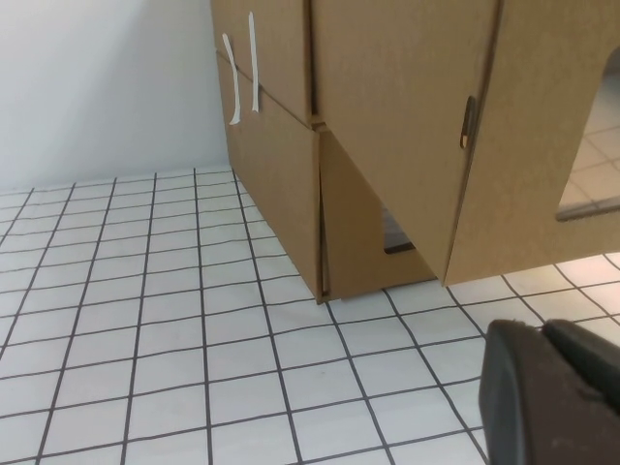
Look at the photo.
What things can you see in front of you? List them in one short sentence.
I can see a brown cabinet-like structure with thin white strips on it, a floor with a grid of lines, a pale wall, and a dark gripper part at the edge.
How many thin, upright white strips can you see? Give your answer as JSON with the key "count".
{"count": 2}
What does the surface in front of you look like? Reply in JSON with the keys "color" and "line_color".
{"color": "white", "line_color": "black"}
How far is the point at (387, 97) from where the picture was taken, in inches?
10.1 inches or so.
